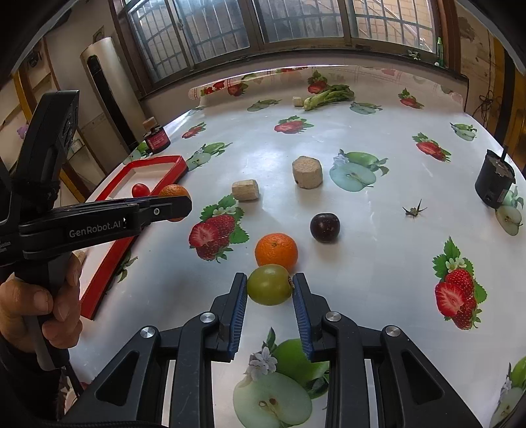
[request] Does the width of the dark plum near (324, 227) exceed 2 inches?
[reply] No
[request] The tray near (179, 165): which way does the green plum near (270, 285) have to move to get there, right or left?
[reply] Left
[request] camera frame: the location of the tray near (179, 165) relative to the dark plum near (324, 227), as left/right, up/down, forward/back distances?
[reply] 7.6 inches to the left / 4.0 inches up / 4.9 inches forward
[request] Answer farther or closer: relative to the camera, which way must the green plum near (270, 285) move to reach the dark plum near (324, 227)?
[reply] Farther
